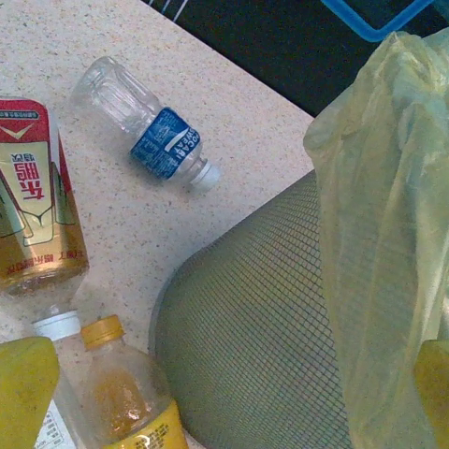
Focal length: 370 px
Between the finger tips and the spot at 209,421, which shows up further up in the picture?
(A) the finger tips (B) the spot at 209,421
(A) the finger tips
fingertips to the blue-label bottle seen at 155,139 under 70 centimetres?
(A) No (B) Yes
(B) Yes
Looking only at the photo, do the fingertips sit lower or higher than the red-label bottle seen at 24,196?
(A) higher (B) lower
(B) lower
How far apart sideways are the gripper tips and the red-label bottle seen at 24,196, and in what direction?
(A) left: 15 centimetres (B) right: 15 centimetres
(A) left: 15 centimetres
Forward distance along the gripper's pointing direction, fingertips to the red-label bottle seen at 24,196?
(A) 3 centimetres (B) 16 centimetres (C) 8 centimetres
(B) 16 centimetres
